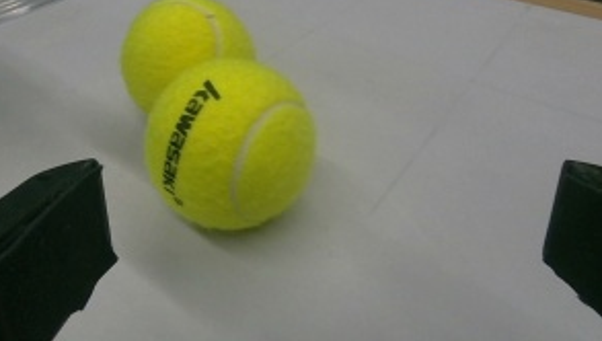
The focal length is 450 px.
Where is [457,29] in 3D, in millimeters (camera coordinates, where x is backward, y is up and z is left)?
(-332, 105, -116)

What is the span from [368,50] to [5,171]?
0.23m

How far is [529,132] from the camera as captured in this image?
9.55 inches

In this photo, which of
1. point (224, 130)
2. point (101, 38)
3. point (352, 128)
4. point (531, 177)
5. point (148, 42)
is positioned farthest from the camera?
point (101, 38)

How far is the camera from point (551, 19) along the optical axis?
34.8 cm

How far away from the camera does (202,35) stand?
19.5 centimetres

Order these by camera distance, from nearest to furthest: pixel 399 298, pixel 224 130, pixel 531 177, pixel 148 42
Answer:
pixel 224 130 < pixel 399 298 < pixel 148 42 < pixel 531 177

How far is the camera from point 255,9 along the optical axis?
353 mm

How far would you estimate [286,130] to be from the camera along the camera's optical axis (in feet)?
0.51

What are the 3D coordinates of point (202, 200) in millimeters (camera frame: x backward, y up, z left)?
(-153, -10, 34)

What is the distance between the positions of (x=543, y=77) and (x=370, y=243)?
0.603 feet

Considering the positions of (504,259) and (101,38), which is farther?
(101,38)

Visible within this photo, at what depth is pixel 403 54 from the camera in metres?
0.30

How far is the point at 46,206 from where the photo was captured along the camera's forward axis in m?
0.07

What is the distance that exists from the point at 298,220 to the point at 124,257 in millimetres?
72

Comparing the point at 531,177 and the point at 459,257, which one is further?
the point at 531,177

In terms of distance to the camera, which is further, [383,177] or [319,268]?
[383,177]

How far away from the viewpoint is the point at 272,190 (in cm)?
15.7

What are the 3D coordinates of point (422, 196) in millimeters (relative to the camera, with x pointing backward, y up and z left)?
(-206, -12, -55)

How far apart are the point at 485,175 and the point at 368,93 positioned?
85 millimetres

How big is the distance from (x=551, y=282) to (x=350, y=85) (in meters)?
0.15

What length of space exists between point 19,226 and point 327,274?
12.5 cm

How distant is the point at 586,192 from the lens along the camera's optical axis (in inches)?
3.19
